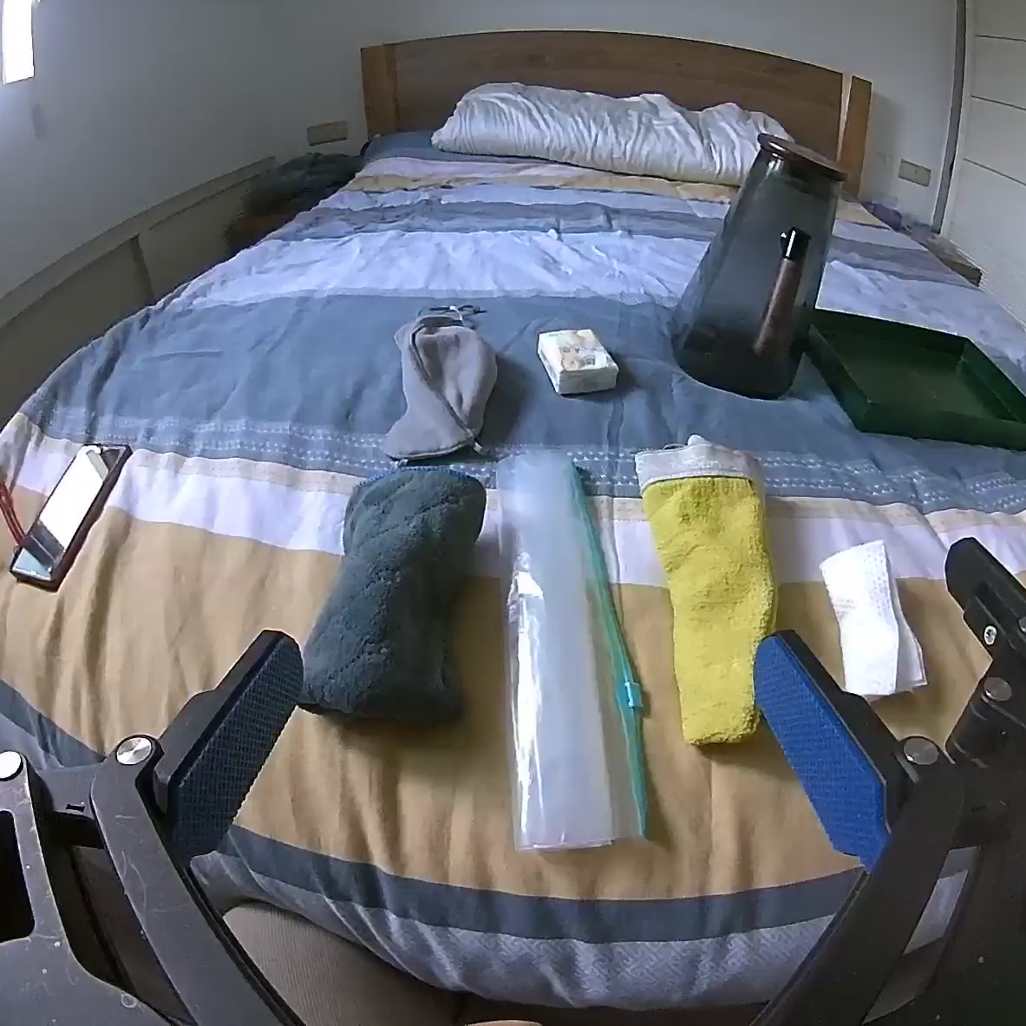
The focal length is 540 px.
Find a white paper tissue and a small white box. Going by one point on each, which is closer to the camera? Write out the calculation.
White paper tissue: at (872, 619), depth ≈ 25.3 cm
Small white box: at (578, 361), depth ≈ 44.7 cm
Comparison: 25.3 < 44.7
Closer: white paper tissue
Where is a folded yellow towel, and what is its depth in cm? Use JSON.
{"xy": [712, 584], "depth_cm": 27.3}
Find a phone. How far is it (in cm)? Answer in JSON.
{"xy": [70, 515], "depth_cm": 33.8}
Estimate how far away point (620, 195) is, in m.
1.131
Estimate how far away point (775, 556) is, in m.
0.316
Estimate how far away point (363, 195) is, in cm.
118.5
